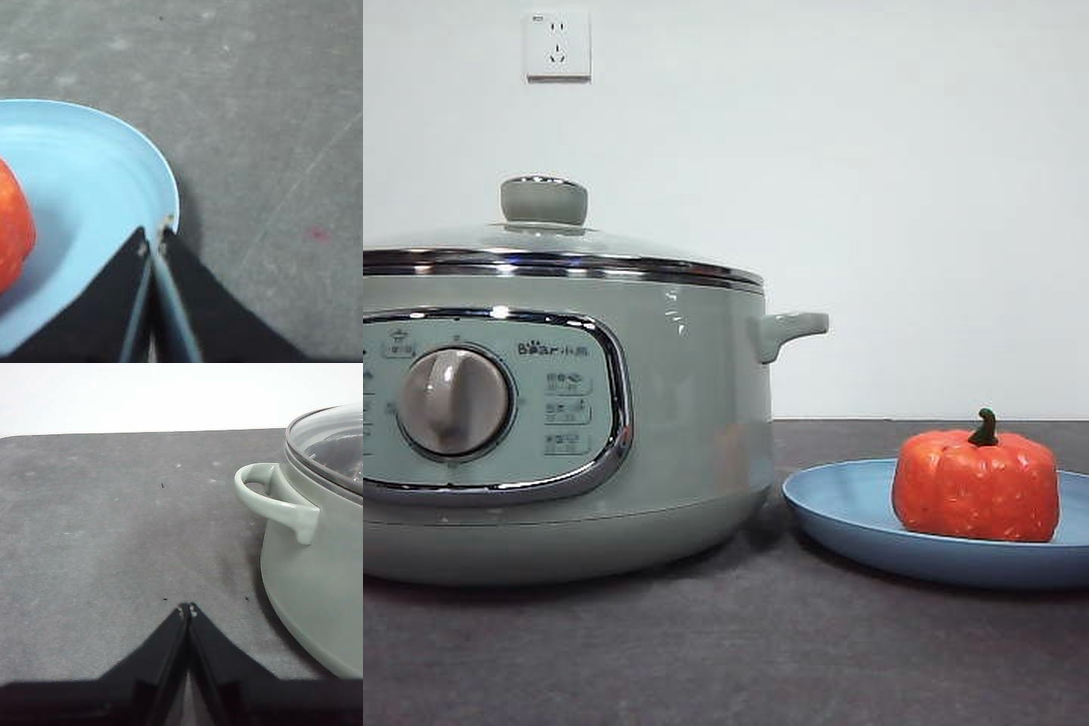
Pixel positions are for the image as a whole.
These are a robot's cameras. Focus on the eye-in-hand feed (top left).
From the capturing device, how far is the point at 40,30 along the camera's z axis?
0.484m

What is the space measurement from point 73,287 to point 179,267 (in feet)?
0.570

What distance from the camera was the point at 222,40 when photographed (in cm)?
45.9

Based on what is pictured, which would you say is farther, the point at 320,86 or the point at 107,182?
the point at 320,86

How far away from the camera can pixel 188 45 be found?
1.494 ft

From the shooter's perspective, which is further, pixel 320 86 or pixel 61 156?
pixel 320 86

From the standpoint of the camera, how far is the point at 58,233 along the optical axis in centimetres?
30.0

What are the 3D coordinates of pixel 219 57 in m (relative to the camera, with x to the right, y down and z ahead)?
(0.029, -0.092, 0.438)

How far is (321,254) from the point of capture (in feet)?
0.947

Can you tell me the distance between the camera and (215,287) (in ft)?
0.337

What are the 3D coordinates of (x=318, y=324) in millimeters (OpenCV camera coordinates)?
(57, 59, 259)

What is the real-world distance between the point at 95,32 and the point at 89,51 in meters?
0.035

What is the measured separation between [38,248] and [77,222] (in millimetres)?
24

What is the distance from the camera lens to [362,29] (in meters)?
0.463

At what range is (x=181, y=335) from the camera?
0.297ft

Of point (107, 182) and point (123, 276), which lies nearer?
point (123, 276)

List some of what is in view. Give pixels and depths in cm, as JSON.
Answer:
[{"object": "blue plate", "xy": [90, 162], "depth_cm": 33.5}]

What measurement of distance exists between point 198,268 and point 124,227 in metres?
0.194
